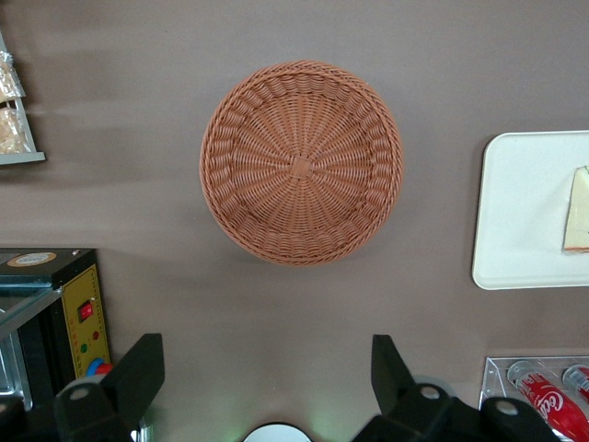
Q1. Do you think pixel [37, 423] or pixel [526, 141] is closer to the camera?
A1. Pixel [37, 423]

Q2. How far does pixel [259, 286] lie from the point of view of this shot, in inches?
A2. 24 inches

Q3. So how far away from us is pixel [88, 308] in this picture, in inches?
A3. 23 inches

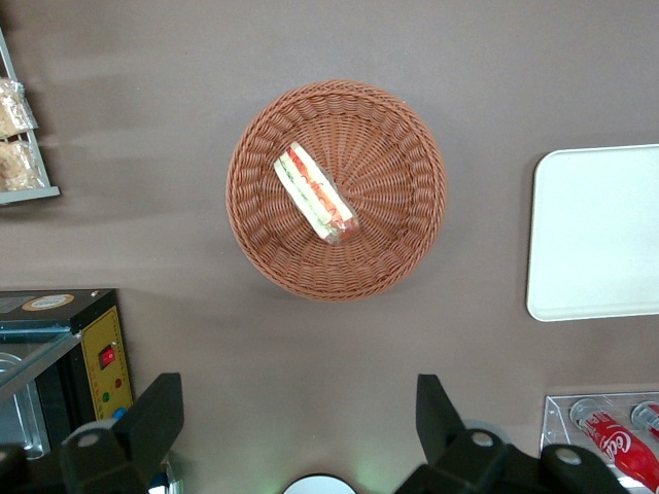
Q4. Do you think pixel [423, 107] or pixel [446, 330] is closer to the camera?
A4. Pixel [423, 107]

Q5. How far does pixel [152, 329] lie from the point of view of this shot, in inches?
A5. 25 inches

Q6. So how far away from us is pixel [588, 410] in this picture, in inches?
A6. 27 inches

